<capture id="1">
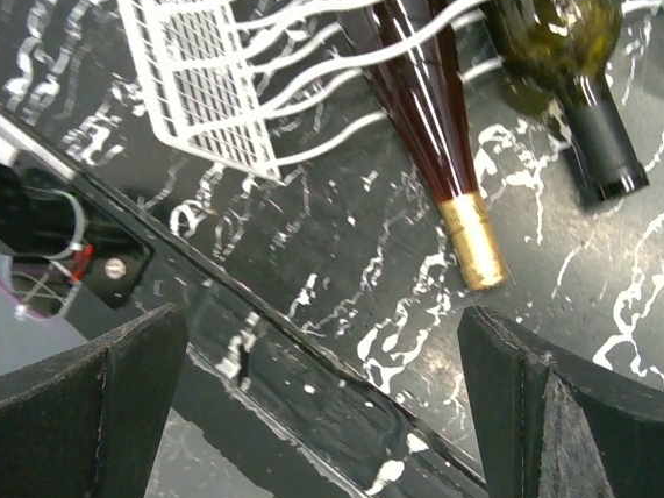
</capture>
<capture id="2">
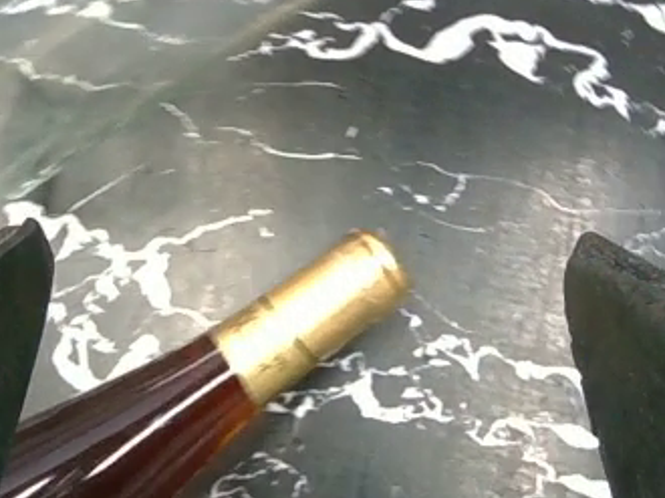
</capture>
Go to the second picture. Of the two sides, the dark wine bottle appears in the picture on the left.
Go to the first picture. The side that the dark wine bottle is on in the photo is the right.
